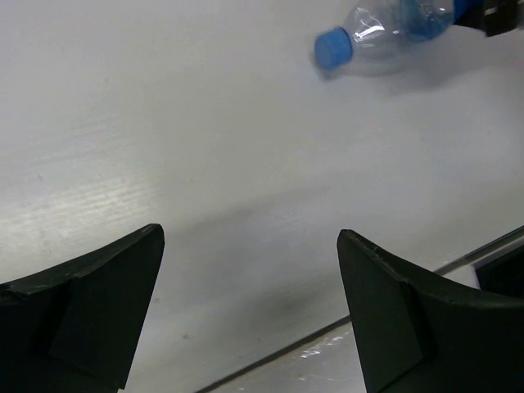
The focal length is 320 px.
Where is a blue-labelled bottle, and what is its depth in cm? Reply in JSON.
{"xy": [379, 29], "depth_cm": 33.5}
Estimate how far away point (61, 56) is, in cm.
24.6
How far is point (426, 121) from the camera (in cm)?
34.8
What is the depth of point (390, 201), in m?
0.326
